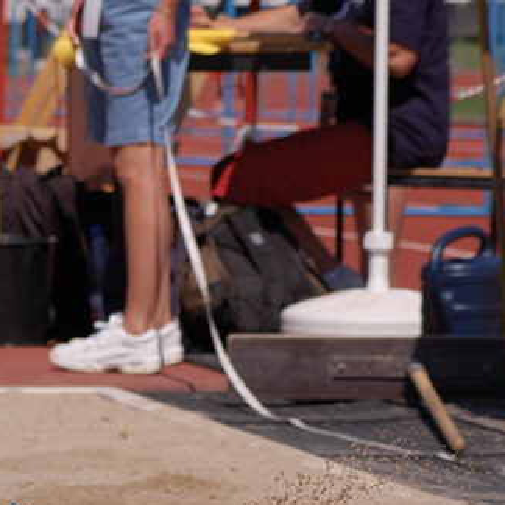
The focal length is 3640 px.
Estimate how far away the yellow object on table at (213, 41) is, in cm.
1615.6
